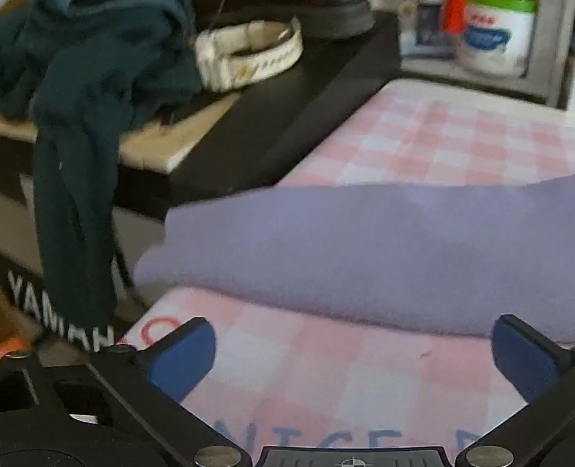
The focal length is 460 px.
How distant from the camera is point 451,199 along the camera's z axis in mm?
256

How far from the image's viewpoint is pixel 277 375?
6.62 inches

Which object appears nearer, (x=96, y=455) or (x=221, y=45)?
(x=96, y=455)

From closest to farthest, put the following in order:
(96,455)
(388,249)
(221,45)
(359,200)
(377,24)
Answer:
(96,455), (388,249), (359,200), (221,45), (377,24)

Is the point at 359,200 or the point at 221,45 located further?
the point at 221,45

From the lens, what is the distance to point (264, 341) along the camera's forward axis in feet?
0.598

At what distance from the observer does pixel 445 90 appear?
1.448ft

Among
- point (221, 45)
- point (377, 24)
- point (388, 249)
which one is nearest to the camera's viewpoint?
point (388, 249)

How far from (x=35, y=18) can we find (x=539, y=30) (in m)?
0.510

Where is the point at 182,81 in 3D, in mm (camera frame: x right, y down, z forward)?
(-82, -113, 333)

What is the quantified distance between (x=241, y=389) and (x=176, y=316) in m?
0.048

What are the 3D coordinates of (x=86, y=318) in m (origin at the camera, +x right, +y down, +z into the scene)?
(-0.164, 0.069, 0.347)

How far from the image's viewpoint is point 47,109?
0.277 metres

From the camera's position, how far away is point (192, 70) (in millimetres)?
338

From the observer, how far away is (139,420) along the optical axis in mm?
71

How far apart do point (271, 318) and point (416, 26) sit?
0.505m

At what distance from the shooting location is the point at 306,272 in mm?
212

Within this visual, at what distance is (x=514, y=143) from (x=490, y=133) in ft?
0.078

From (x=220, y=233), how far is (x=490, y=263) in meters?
0.136

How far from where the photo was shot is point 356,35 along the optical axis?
1.323ft

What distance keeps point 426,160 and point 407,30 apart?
330 millimetres

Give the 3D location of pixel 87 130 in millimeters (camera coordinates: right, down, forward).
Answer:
(-133, -65, 281)

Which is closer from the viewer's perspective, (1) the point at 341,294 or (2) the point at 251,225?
(1) the point at 341,294
